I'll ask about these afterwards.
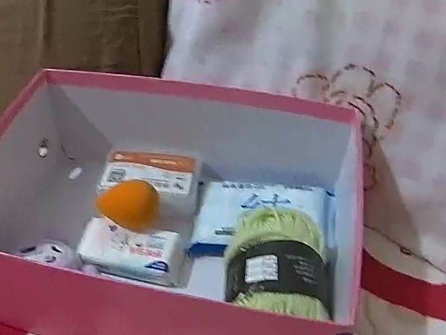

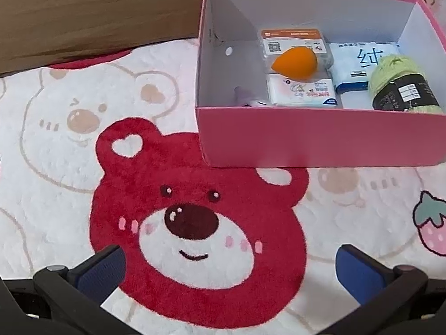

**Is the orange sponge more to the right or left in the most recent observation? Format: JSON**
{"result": "right"}

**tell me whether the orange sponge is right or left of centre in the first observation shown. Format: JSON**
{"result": "left"}

